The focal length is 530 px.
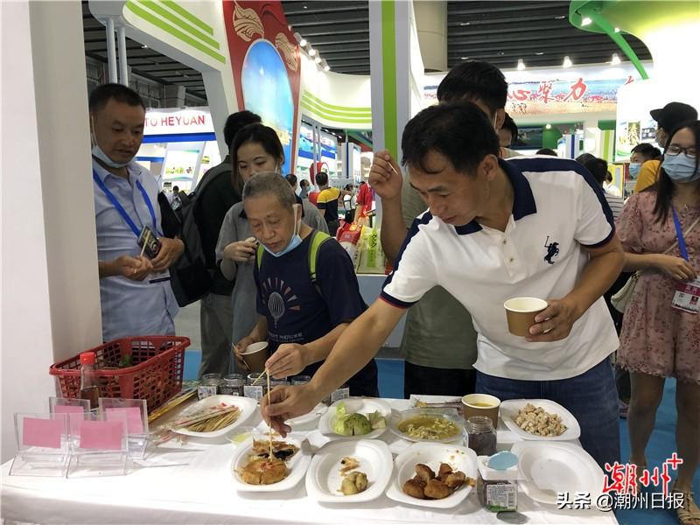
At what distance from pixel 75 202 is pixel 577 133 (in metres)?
13.4

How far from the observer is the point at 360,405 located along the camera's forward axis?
1721 mm

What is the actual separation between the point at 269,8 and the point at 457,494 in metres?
7.92

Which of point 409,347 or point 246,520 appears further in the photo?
point 409,347

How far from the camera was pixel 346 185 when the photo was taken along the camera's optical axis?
546 inches

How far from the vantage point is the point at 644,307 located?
254 cm

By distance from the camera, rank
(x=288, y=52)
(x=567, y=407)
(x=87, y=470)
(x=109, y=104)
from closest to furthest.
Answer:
1. (x=87, y=470)
2. (x=567, y=407)
3. (x=109, y=104)
4. (x=288, y=52)

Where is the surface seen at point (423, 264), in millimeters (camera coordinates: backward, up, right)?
(-1598, -7, 224)

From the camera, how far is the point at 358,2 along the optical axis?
11031 mm

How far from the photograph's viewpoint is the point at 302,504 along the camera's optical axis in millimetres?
1242

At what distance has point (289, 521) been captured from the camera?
1188mm

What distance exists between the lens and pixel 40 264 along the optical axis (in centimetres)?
167

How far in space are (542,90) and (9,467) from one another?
12556 mm

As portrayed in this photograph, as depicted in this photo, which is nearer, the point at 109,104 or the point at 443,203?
the point at 443,203

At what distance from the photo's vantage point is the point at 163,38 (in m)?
4.82

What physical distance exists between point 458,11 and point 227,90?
8.17 metres

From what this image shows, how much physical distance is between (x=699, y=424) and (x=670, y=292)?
2.08 ft

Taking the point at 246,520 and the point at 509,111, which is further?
the point at 509,111

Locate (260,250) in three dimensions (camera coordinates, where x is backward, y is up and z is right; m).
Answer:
(-2.18, 0.05, -0.37)

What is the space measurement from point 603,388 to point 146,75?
701 inches

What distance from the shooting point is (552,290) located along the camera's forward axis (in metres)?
1.58

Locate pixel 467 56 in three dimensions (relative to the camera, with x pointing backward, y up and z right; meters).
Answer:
(-16.75, 6.55, 3.74)

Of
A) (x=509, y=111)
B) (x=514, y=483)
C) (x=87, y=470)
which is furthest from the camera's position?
(x=509, y=111)
